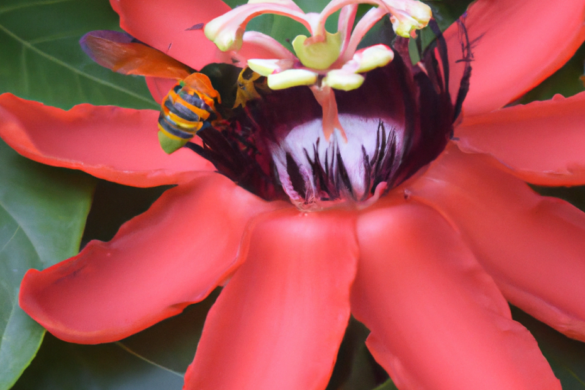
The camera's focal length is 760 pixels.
Looking at the picture, what's the actual width of the striped bee @ (183, 94)?
1.2 cm
Looking at the picture, what's the actual width of the pink flower part @ (146, 263)?
1.5 cm
What's the depth to the flower center @ (338, 160)?
A) 20.8 cm
B) 11.0 cm
C) 5.8 cm
D) 3.1 cm
B
What's the overall length of the striped bee @ (183, 94)?
A) 24.0 cm
B) 5.4 cm
C) 11.3 cm
D) 2.5 cm
D
What's the z-distance of the pink flower part @ (146, 263) from the camera?
A) 11.1 cm
B) 7.6 cm
A
